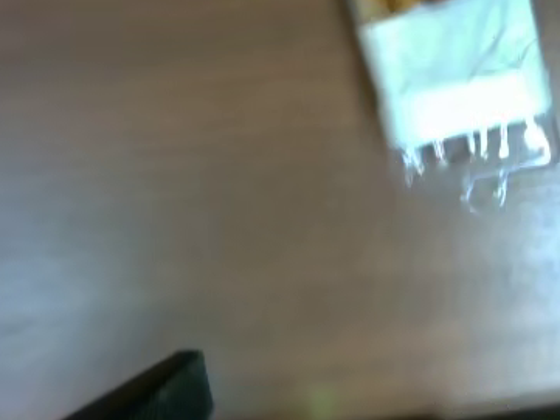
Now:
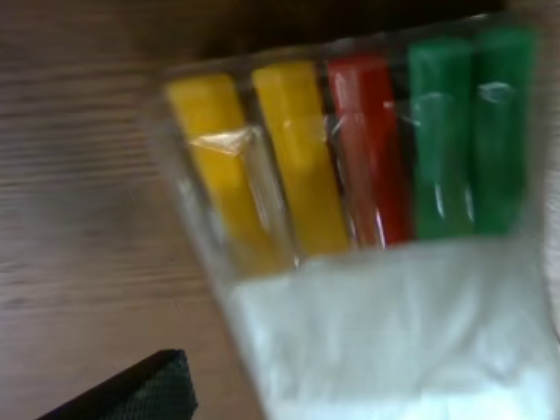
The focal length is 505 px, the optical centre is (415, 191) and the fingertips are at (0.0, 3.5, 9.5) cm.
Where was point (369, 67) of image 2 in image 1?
out of view
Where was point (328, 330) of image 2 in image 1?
[425, 47]
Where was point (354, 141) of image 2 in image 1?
out of view
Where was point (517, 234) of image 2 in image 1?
out of view
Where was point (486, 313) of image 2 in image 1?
[504, 28]
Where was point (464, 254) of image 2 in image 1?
out of view
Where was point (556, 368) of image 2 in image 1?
[544, 64]
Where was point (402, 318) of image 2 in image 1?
[462, 35]
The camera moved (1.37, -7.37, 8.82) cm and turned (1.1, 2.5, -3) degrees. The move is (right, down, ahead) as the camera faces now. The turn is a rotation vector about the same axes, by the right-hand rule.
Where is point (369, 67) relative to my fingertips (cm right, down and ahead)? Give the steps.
In image 1: out of view, so can't triangulate
Depth by eye ≈ 8.5 cm
Right of the camera = (x − centre x) × depth ÷ focal length = (369 − 415) × 8.5 ÷ 505 = -0.8 cm
Down from the camera = (y − centre y) × depth ÷ focal length = (67 − 191) × 8.5 ÷ 505 = -2.1 cm
Offset = (right, down, depth) − fingertips = (-0.8, -2.1, 8.5) − (0.0, 3.5, 9.5) = (-0.8, -5.6, -1.0) cm
Is that point where the fingertips would close? no
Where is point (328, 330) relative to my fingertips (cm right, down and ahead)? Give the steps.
In image 1: (425, 47)
Lens distortion: small
With the camera's turn undone = (425, 47) rotated by (-1.1, -2.5, 3) degrees = (410, 58)
Shift in y = 58 − 330 = -272 px
Pixels from centre = 58 − 191 = -133 px
Depth = (focal length × move down − pixels from centre × move ahead) ÷ shift = (505 × (-7.37) − (-133) × 8.82) ÷ (-272) = (-3721.85 − (-1173.06)) ÷ (-272) = -2548.79 ÷ (-272) = 9.4 cm
Right of the camera = (x − centre x) × depth ÷ focal length = (328 − 415) × 9.4 ÷ 505 = -1.6 cm
Down from the camera = (y − centre y) × depth ÷ focal length = (330 − 191) × 9.4 ÷ 505 = 2.6 cm
Offset = (right, down, depth) − fingertips = (-1.6, 2.6, 9.4) − (0.0, 3.5, 9.5) = (-1.6, -0.9, -0.1) cm
Is that point where the fingertips would close? yes
